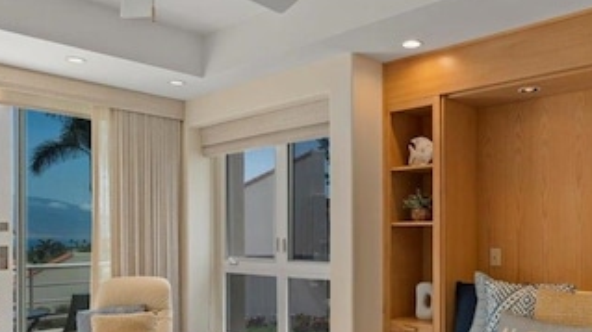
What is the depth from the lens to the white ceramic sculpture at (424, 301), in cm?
361.7
